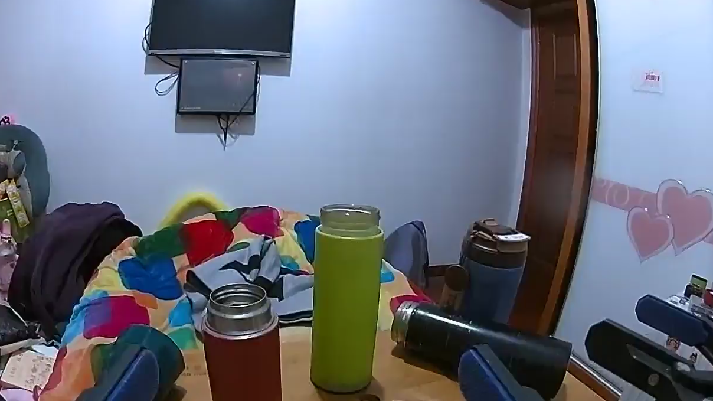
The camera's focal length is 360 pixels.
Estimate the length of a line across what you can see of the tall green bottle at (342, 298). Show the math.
Actual size ≈ 6.0 cm
Edge pixels: (313, 297), (378, 300)
Apparent size = √((378 - 313)² + (300 - 297)²) = 65 px
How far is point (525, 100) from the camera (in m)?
2.189
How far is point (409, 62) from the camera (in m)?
1.927
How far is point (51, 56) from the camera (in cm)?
138.9
